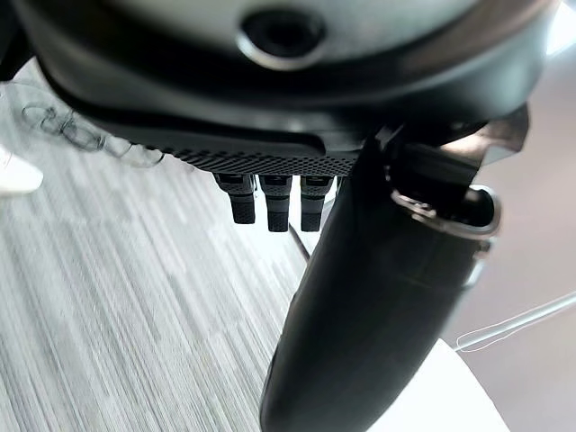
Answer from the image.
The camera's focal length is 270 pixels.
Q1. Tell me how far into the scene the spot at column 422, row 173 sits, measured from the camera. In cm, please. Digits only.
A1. 6.7

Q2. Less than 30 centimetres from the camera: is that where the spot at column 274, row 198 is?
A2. yep

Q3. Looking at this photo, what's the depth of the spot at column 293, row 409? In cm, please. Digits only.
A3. 9.1

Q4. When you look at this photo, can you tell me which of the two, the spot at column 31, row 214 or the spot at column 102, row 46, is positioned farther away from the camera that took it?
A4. spot at column 31, row 214

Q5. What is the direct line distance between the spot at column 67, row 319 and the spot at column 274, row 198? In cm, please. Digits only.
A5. 68.1

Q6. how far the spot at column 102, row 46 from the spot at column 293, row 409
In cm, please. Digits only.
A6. 10.7

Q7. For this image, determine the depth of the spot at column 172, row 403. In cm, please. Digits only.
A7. 67.8

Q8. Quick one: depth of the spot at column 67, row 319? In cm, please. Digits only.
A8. 59.4

